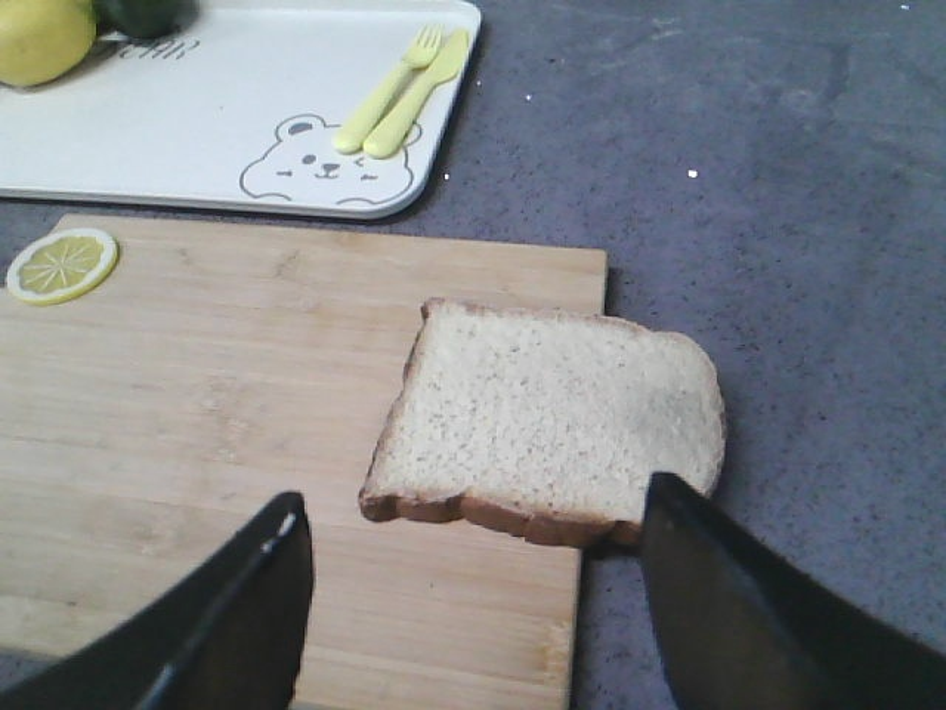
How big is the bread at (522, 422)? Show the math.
Actual span: about 13.4 cm
Opposite edges: (394, 405), (723, 450)
Apparent span = sqrt((723 - 394)^2 + (450 - 405)^2) = 332 px
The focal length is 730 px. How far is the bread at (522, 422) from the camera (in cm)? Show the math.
Distance from the camera = focal length * actual span / apparent span = 730 * 13.4 / 332 = 29.5 cm
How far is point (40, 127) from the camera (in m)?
0.528
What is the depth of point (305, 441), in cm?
32.2
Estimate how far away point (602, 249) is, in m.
0.411
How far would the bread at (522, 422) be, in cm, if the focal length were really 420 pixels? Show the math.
Distance from the camera = focal length * actual span / apparent span = 420 * 13.4 / 332 = 17.0 cm
